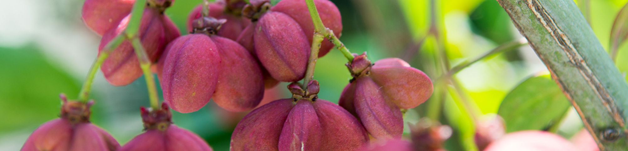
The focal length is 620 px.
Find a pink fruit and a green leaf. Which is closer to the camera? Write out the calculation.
Pink fruit: at (125, 53), depth ≈ 8.1 cm
Green leaf: at (533, 105), depth ≈ 10.1 cm
Comparison: 8.1 < 10.1
Closer: pink fruit
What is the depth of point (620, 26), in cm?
9.6
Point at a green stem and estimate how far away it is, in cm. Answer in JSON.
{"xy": [486, 54], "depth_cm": 10.0}
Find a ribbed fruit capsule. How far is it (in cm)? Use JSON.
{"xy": [383, 93], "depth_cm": 7.6}
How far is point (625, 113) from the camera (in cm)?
7.4
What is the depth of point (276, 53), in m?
0.075
